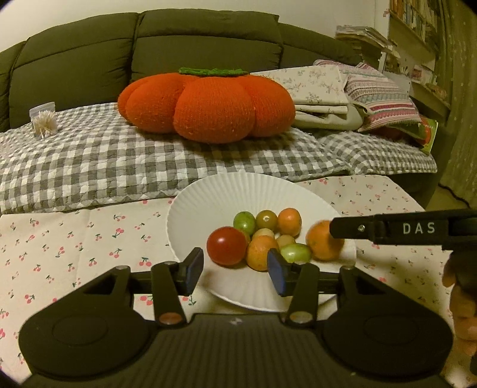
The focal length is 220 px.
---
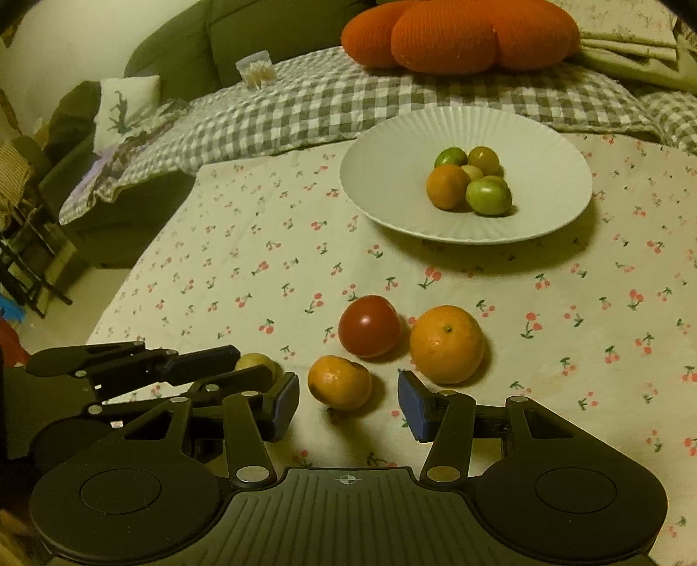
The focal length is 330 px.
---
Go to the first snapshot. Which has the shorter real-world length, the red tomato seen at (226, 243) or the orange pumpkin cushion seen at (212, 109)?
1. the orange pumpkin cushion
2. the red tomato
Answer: 2. the red tomato
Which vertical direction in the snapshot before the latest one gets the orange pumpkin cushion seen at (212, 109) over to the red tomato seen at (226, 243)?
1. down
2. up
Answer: 1. down
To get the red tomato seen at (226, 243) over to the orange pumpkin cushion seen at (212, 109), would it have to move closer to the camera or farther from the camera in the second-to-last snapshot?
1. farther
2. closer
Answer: 1. farther
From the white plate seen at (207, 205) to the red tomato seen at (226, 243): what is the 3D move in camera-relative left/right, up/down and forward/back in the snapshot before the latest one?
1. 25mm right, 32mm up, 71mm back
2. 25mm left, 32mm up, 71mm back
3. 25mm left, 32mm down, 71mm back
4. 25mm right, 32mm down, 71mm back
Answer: 4. 25mm right, 32mm down, 71mm back
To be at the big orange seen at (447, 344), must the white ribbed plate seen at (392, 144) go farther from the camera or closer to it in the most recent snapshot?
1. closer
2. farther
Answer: 1. closer
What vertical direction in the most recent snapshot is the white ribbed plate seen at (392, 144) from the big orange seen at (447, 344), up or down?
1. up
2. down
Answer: 1. up
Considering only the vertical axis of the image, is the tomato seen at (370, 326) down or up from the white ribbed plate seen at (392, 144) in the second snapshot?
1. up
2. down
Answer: 2. down
